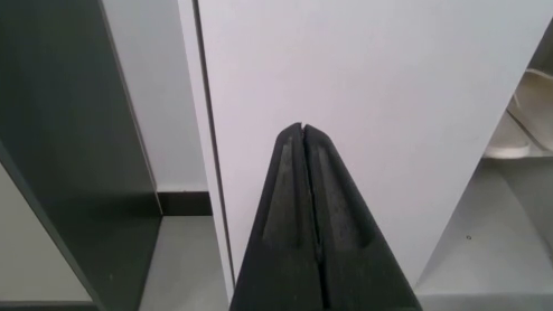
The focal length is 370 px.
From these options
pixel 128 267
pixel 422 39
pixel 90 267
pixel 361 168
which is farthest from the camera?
pixel 128 267

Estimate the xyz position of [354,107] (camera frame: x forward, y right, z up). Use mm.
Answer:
(296, 61, 38)

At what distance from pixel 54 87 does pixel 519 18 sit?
42.5 cm

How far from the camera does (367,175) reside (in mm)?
348

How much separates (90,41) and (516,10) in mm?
454

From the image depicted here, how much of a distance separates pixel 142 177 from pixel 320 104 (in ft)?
1.493

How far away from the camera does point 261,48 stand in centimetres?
25.9

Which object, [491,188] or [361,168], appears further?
[491,188]

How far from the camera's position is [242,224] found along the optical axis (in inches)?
15.34

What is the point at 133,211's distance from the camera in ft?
2.005

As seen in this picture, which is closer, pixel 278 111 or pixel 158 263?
pixel 278 111

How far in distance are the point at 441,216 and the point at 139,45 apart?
1.491ft

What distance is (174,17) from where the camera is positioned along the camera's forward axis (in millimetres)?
501

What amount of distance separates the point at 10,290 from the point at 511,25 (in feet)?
2.003

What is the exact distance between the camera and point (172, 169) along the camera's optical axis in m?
0.695

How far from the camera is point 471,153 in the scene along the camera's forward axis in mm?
332

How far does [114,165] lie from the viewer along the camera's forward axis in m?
0.539

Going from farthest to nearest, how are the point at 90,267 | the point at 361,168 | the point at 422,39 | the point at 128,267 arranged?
the point at 128,267
the point at 90,267
the point at 361,168
the point at 422,39

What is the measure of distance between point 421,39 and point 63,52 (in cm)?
36.9

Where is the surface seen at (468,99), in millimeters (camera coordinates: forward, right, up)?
(294, 152, 45)

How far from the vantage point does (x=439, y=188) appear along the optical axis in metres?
0.362

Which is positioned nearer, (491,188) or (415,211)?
(415,211)

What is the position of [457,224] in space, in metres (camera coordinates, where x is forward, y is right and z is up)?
(0.587, 0.285, -0.109)
